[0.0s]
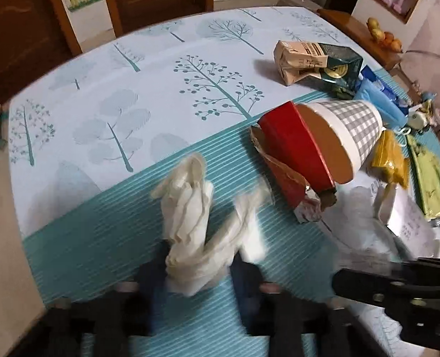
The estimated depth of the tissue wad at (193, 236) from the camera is 9.3 cm.
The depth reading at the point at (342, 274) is 11.5 cm.
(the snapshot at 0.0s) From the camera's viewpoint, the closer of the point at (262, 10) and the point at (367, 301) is the point at (367, 301).
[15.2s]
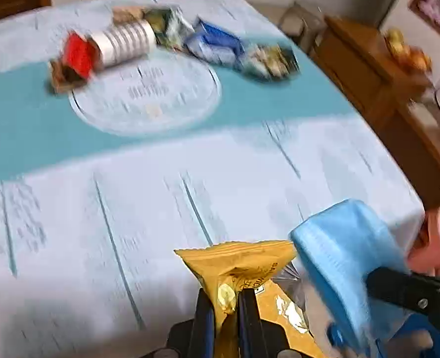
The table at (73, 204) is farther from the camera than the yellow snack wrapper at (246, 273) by 15.3 cm.
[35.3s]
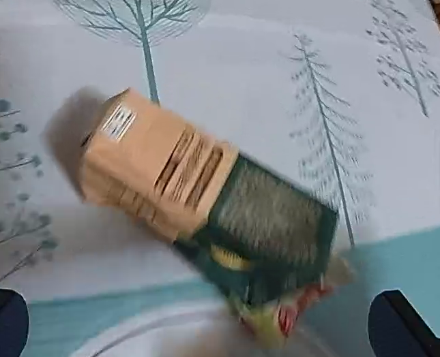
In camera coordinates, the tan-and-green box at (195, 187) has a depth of 16.5 cm.
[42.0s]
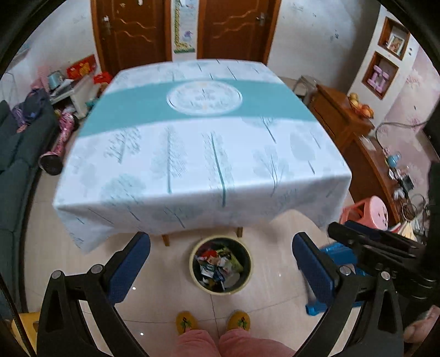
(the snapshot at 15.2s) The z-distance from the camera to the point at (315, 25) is 144.3 cm.
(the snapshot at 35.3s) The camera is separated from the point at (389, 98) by 30.2 cm.
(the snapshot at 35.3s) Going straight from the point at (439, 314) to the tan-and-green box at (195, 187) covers 22.9 cm.
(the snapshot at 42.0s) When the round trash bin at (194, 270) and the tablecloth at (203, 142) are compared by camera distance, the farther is the round trash bin.
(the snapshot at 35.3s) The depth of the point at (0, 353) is 8.9 cm.
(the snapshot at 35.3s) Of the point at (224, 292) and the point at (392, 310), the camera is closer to the point at (392, 310).
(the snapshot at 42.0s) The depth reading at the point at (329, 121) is 109.7 cm.
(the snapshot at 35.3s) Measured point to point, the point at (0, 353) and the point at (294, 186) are 13.2 cm apart.
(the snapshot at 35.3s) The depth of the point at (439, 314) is 27.5 cm.
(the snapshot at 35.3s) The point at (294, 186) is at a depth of 17.9 cm.
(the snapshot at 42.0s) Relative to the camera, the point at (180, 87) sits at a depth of 43.3 cm.
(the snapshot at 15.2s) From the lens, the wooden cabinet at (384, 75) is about 110.4 cm away.
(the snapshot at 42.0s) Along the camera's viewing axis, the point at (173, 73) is 49.5 cm out.
